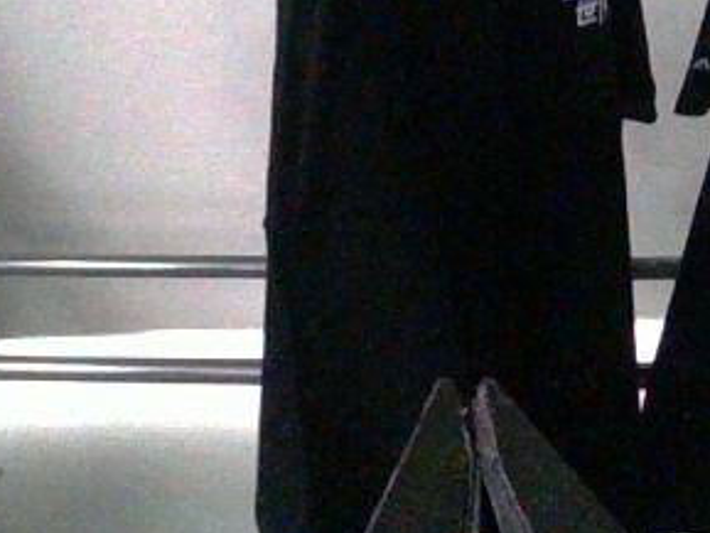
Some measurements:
Input: what is distance of pixel [413, 480] to the camera
Measure in inches. No need to be exact. Number only.
Output: 3
Input: Please determine whether pixel [571, 25] is closer to the camera than pixel [679, 386].
Output: Yes.
Input: Distance of pixel [453, 426] from the lens (inches)? No need to be exact. Number only.
Output: 4
Input: How far away from the viewer does pixel [305, 72] sit (inches)? No need to be exact. Number only.
Output: 13
Input: Is pixel [300, 131] more than 20 in from where the picture was taken?
Output: No.
Input: From the camera's point of view, is pixel [627, 114] more than 40 in away?
Output: No.
